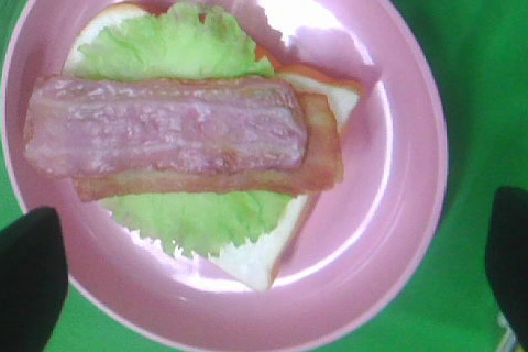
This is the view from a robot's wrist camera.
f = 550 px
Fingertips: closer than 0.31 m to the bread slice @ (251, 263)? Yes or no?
Yes
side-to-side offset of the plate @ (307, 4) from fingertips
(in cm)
Right by 2 cm
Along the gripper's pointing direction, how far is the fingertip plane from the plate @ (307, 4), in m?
0.14 m
